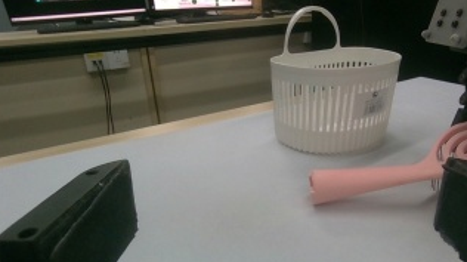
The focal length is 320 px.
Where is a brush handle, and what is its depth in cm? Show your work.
Location: (336, 184)
Opposite edges: (311, 188), (438, 162)
Size in the image = √((438 − 311)² + (188 − 162)²) = 130 px
Actual size ≈ 10.9 cm
Depth = focal length × actual size / size in the image = 320 × 10.9 / 130 = 26.8 cm
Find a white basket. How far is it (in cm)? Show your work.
Location: (334, 83)
Opposite edges: (271, 70), (392, 95)
Size in the image = √((392 − 271)² + (95 − 70)²) = 124 px
Actual size ≈ 13.8 cm
Depth = focal length × actual size / size in the image = 320 × 13.8 / 124 = 35.6 cm
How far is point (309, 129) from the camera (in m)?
0.359
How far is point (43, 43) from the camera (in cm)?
118.8
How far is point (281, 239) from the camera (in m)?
0.247
